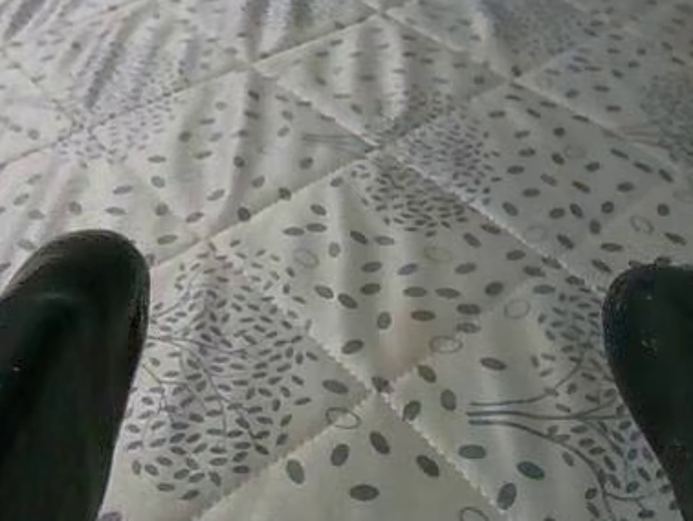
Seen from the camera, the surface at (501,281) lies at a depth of 30.0 centimeters.
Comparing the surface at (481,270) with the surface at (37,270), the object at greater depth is the surface at (481,270).
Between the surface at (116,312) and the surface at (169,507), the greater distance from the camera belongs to the surface at (169,507).
